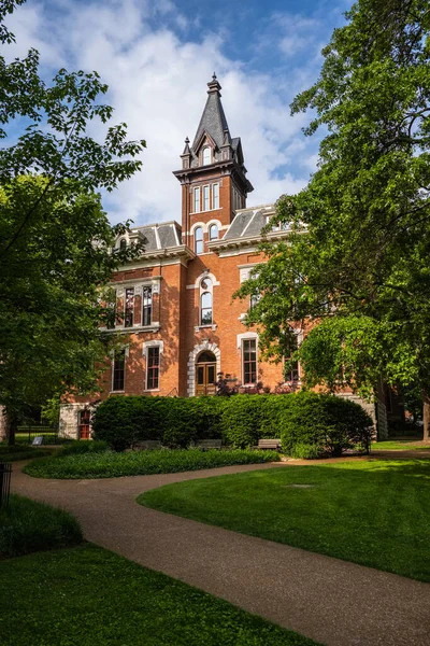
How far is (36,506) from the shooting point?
768 centimetres

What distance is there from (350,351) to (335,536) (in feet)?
16.1

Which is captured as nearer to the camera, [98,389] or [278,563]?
[278,563]

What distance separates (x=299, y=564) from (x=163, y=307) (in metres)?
25.3

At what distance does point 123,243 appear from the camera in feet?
28.7

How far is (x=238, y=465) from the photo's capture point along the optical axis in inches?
632

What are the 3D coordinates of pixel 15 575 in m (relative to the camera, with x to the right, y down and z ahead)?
(-2.13, 2.69, 5.16)

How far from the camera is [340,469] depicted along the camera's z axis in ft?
44.1

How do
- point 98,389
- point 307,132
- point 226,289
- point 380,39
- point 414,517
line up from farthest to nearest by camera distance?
point 226,289 → point 98,389 → point 307,132 → point 380,39 → point 414,517

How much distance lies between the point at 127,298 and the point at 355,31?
23.3 metres

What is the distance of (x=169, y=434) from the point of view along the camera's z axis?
813 inches

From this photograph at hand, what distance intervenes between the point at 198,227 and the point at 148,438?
15867 mm

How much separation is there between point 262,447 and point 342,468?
5.70m

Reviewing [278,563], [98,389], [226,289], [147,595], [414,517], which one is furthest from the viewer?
[226,289]

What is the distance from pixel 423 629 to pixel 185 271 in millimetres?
27904

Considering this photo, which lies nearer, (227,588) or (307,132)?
(227,588)

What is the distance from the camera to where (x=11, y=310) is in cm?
713

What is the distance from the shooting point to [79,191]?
7.80m

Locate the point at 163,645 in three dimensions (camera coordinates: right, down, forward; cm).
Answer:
(-39, 245, 368)

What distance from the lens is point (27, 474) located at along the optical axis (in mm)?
14453

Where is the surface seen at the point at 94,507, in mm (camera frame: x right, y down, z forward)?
(-2302, 3509, 9211)

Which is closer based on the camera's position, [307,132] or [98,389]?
[307,132]

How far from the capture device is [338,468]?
540 inches
